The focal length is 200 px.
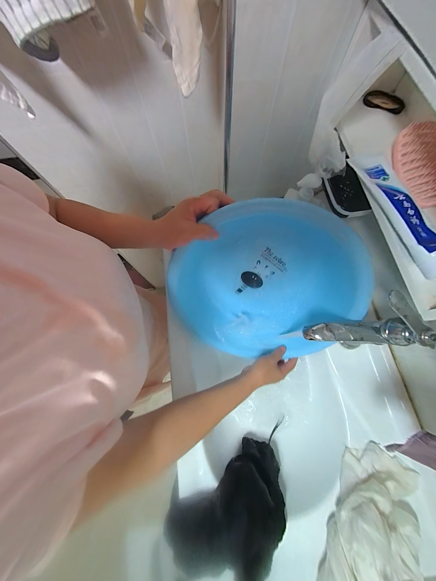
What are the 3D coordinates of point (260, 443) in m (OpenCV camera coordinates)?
(0.101, 0.363, 0.470)

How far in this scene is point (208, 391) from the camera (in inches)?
14.30

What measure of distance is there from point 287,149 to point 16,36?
42.7 centimetres

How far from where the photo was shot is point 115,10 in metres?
0.28

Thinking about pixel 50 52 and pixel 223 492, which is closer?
pixel 50 52

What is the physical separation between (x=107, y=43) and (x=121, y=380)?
501mm

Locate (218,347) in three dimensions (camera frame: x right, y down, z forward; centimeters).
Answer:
(0.2, 14.0, 48.8)

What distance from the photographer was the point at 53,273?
199mm

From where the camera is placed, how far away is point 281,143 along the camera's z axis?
16.42 inches

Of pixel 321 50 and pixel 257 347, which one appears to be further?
pixel 257 347

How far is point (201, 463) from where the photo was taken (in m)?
0.41

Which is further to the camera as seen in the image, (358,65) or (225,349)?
(225,349)

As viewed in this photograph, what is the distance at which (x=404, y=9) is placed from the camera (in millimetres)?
239

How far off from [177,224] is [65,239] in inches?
5.33

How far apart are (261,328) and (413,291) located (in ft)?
0.97

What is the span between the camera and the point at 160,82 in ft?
1.15

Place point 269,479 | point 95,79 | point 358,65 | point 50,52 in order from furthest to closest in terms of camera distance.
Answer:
point 269,479 > point 95,79 > point 50,52 > point 358,65

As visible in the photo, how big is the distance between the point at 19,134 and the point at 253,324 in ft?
2.14

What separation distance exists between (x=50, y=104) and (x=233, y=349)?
609mm

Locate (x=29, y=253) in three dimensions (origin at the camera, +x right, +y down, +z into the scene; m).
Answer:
(-0.178, -0.035, 0.188)

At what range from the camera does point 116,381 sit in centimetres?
22.1

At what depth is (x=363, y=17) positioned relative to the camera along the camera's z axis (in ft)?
0.82

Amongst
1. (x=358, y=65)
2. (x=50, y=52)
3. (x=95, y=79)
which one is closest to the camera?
(x=358, y=65)
